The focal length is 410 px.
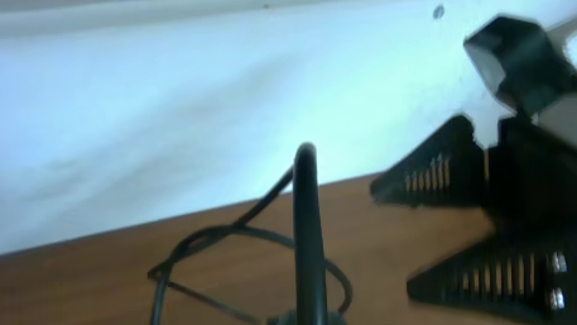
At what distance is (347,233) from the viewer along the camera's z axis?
2.325ft

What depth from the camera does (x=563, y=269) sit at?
0.16 m

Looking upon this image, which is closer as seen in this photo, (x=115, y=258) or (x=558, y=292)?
(x=558, y=292)

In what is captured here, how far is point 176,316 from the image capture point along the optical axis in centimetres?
60.9

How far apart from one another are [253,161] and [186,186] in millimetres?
115

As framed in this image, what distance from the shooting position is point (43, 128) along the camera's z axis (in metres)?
0.53

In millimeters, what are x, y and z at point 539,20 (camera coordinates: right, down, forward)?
(392, -221, 620)

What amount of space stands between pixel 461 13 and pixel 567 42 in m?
0.45

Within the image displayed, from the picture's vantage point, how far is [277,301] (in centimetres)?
62.5

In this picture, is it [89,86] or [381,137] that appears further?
[381,137]

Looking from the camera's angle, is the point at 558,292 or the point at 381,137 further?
the point at 381,137

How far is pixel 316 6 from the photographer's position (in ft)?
1.65

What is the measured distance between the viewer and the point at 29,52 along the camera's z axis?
455mm

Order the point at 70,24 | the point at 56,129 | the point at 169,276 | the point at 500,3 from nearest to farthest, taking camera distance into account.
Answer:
the point at 70,24 < the point at 56,129 < the point at 500,3 < the point at 169,276

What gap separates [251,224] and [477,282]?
1.846 feet

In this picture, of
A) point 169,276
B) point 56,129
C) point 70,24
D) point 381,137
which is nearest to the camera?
point 70,24

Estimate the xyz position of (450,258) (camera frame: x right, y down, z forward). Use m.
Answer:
(0.074, 0.044, 0.180)

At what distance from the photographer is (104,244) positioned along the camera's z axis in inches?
27.17

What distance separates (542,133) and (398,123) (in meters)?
0.50

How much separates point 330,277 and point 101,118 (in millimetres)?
404

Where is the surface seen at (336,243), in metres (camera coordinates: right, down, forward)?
(0.083, 0.139, 0.695)

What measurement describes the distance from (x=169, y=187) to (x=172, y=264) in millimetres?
123

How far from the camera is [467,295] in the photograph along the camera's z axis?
18.1 centimetres
